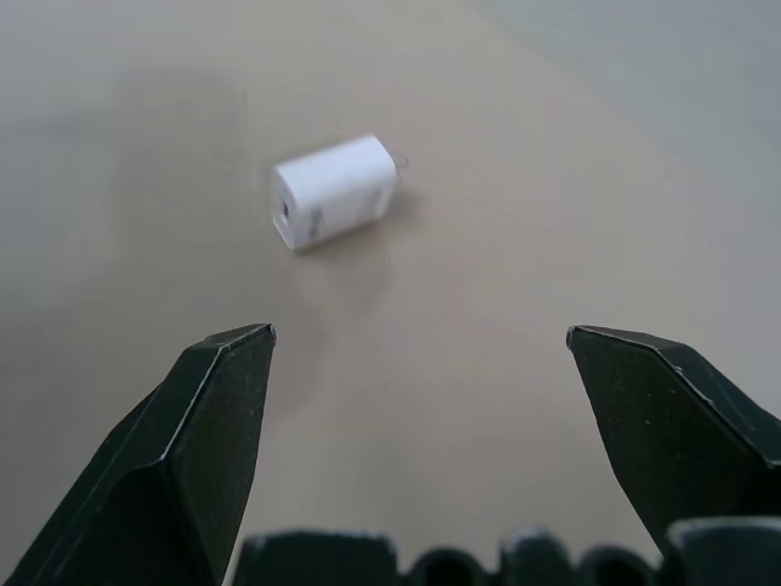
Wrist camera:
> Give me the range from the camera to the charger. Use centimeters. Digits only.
19.6
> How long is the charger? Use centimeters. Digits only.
5.7
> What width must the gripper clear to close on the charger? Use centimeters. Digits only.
4.0
